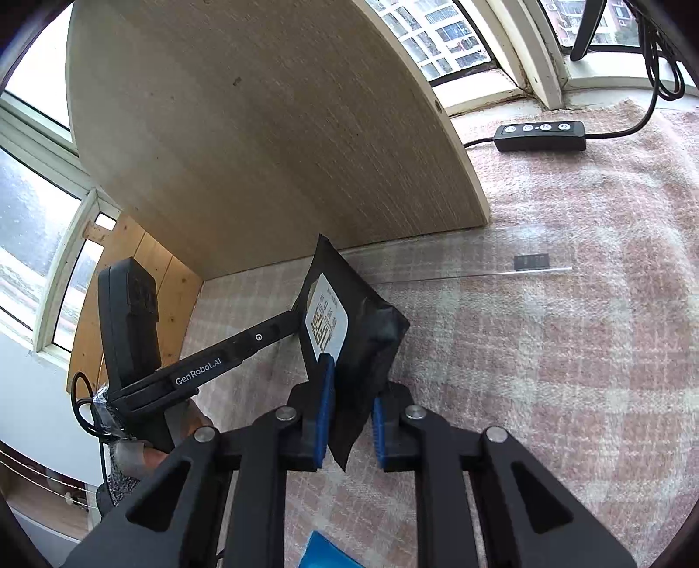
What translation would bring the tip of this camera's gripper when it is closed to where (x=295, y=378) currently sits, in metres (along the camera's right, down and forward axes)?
(-0.044, 0.032, 0.074)

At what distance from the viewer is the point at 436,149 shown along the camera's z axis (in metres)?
0.114

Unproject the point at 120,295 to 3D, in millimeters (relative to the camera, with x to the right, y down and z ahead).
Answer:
(-155, 3, 132)

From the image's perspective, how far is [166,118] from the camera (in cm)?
14.6

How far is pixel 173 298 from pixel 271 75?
522mm

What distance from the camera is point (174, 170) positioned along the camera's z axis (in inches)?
8.20

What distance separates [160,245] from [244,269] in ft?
0.986

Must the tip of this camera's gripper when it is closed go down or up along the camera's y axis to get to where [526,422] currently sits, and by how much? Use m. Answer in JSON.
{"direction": "down", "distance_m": 0.021}

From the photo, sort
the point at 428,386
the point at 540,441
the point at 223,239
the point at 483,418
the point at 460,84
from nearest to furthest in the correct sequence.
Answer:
1. the point at 540,441
2. the point at 483,418
3. the point at 428,386
4. the point at 460,84
5. the point at 223,239

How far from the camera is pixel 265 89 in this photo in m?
0.112

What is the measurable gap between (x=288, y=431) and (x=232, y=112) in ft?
0.581

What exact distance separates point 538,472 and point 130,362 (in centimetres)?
21.2

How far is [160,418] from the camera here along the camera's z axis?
13.1 cm

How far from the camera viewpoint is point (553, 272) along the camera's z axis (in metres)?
0.105

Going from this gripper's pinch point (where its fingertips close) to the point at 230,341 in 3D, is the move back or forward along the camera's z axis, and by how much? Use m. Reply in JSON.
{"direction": "forward", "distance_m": 0.037}

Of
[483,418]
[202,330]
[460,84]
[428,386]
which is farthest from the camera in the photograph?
[202,330]

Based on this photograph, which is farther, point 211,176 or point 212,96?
point 211,176

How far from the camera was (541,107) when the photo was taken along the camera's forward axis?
0.133 m

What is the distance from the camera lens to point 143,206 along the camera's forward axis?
318mm

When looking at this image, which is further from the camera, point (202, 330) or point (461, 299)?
point (202, 330)

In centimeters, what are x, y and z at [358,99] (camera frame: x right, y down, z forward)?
(0.4, -9.1, 10.4)

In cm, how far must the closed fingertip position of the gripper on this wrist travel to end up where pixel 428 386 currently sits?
4.2

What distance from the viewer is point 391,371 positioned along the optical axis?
0.493ft

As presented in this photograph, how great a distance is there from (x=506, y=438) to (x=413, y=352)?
86 mm

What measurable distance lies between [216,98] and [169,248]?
1.376 feet

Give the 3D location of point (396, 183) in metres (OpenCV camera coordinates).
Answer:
(0.026, -0.061, 0.143)

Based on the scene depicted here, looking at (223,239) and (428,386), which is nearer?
(428,386)
